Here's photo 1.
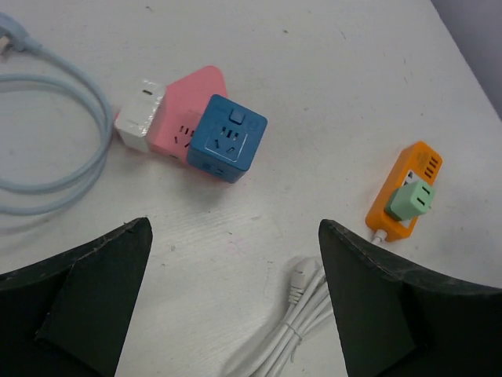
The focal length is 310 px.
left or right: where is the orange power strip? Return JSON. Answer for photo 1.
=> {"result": "right"}
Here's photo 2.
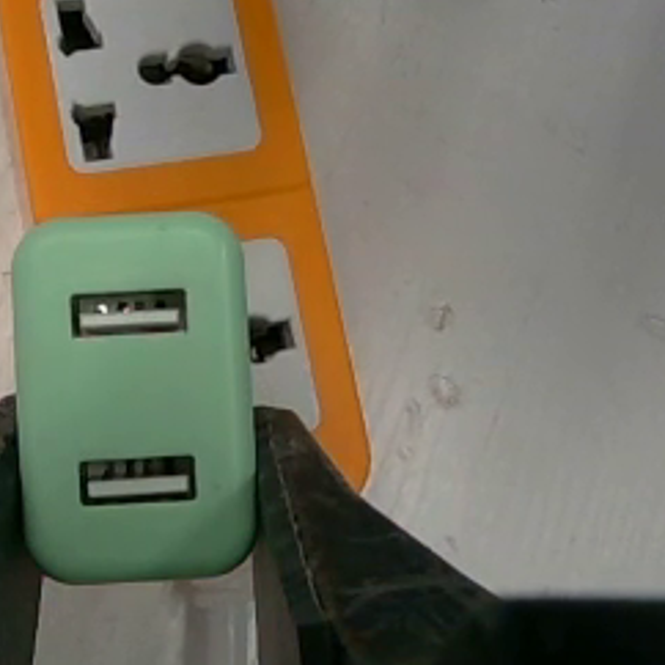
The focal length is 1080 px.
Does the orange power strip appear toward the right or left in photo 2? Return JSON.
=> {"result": "left"}
